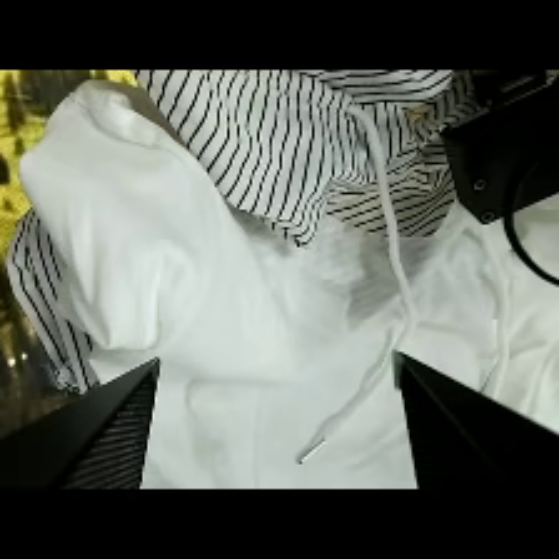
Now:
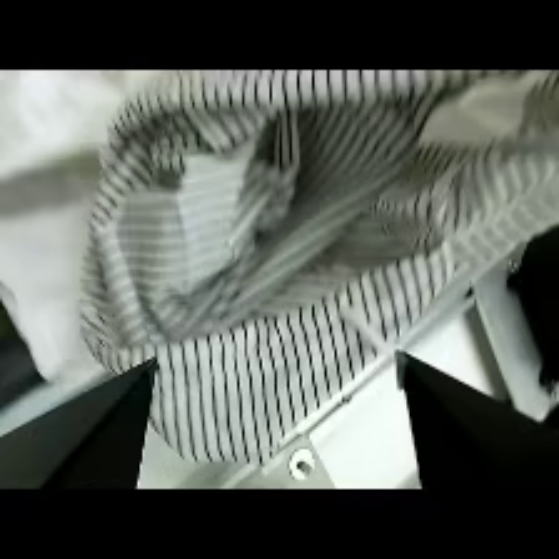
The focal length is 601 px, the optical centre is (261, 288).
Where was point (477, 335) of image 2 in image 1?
out of view
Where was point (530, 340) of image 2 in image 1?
out of view
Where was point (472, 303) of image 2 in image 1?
out of view
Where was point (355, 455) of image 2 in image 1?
out of view
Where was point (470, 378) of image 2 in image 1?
out of view
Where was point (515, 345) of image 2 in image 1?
out of view
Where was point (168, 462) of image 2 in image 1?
out of view
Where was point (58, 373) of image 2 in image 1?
out of view
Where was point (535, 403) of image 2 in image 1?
out of view
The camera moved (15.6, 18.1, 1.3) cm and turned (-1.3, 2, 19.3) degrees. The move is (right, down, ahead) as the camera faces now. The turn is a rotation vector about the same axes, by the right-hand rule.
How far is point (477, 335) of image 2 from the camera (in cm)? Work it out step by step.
In image 1: out of view, so can't triangulate
Estimated depth ≈ 50.0 cm
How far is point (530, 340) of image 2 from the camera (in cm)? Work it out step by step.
In image 1: out of view, so can't triangulate
Estimated depth ≈ 52.2 cm
